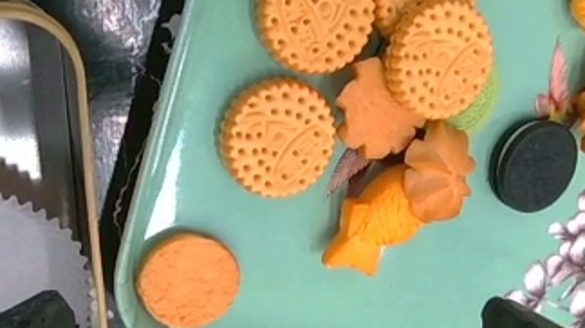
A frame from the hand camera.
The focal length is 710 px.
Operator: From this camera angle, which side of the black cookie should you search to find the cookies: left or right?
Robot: Left
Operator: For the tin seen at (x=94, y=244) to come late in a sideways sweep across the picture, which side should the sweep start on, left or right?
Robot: Right
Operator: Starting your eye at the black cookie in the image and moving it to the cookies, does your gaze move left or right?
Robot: Left
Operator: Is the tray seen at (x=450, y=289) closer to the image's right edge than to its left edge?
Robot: Yes
